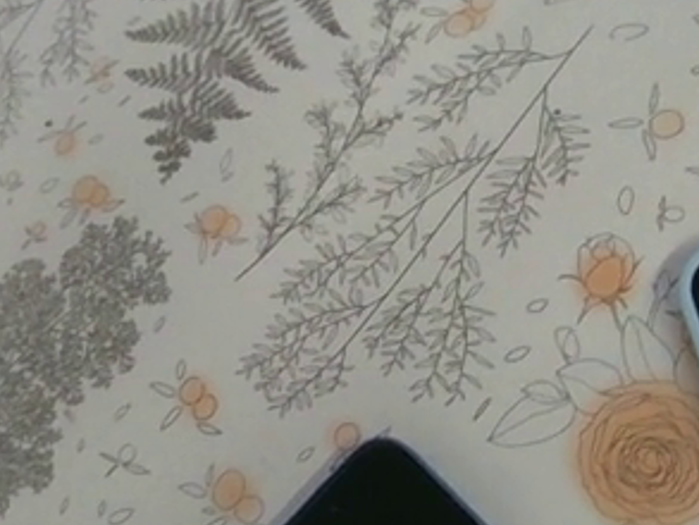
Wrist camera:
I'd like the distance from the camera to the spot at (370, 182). approximately 34.3 cm
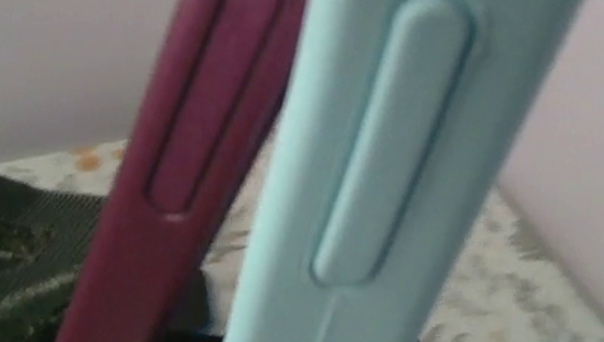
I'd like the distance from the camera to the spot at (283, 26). approximately 5.2 cm
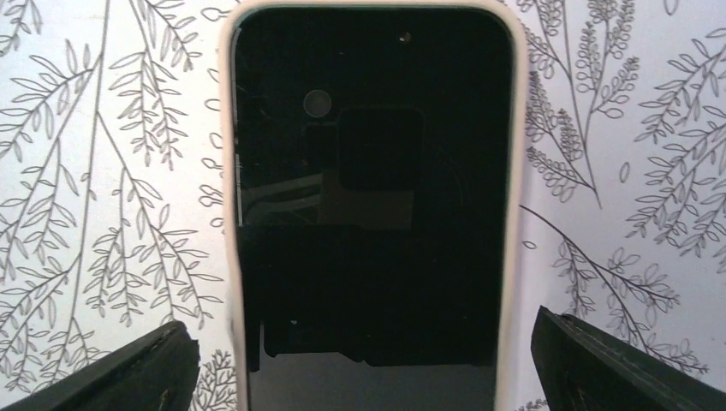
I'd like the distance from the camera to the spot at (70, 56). approximately 9.9 cm
